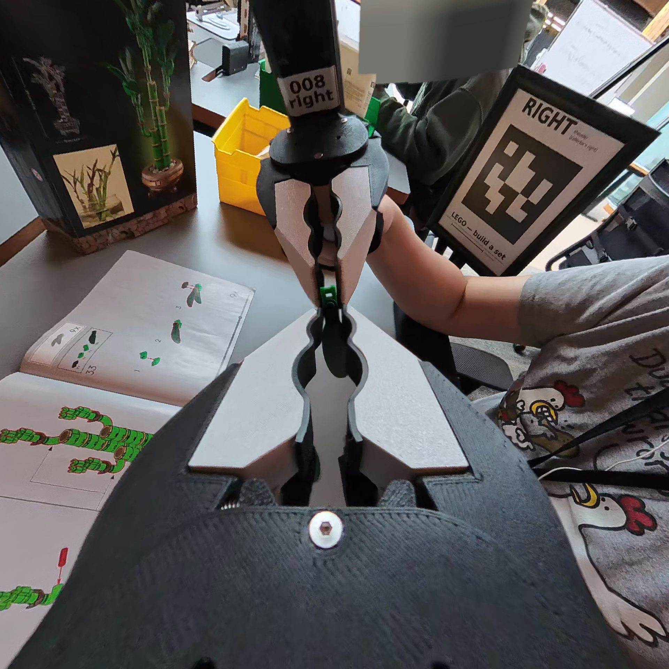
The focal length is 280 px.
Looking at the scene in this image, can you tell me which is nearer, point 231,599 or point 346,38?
point 231,599

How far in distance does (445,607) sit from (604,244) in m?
2.118

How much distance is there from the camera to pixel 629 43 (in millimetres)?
2343

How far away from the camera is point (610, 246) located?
4.797 ft

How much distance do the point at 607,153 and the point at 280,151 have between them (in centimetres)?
52.0

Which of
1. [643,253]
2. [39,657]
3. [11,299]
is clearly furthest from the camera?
[643,253]

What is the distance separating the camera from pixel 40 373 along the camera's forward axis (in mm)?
271

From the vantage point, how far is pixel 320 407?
352 millimetres

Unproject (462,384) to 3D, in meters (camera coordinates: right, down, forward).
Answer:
(0.313, 0.123, 0.686)

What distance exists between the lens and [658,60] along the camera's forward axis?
396.7 cm

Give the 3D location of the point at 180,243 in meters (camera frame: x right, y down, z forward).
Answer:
(-0.232, -0.137, 0.422)

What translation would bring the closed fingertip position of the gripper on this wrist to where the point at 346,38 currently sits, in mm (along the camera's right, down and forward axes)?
(26, -587, 418)

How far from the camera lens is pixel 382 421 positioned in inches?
2.95

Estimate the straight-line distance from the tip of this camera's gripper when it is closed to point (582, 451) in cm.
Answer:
34.6

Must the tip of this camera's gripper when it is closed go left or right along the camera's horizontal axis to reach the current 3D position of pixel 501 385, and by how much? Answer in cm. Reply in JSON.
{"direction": "right", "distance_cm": 37.3}

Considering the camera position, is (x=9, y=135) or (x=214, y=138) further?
(x=214, y=138)

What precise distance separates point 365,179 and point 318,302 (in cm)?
9.1

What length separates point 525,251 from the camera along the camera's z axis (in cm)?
55.3

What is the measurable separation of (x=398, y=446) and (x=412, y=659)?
0.035m

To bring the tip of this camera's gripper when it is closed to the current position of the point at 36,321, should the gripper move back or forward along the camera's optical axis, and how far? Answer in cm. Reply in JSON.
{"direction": "forward", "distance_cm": 14.3}

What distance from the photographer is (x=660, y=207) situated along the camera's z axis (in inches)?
48.02

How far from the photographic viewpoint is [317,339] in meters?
0.128

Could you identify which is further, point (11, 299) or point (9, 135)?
point (11, 299)

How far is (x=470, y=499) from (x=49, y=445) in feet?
1.097

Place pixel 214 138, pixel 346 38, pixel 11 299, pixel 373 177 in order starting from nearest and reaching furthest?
pixel 373 177, pixel 11 299, pixel 214 138, pixel 346 38

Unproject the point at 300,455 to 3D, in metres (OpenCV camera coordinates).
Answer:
(-0.009, 0.031, 0.073)

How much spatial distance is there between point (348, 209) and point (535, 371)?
1.155 ft
